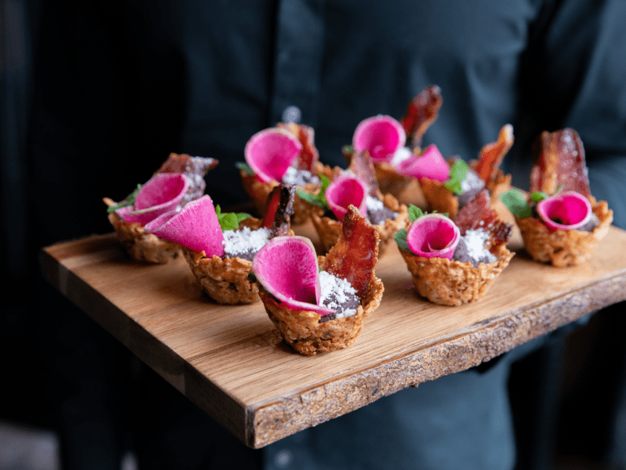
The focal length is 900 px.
[INFO] width across the curled bacon piece seen at (x=354, y=252): 1.9 cm.
[INFO] the appetizer seen at (x=321, y=286) grasp width: 4.9 cm.
[INFO] the tart shell cup seen at (x=323, y=331) grasp width: 3.9 cm.
[INFO] the appetizer seen at (x=321, y=286) observed depth: 35.8 cm.
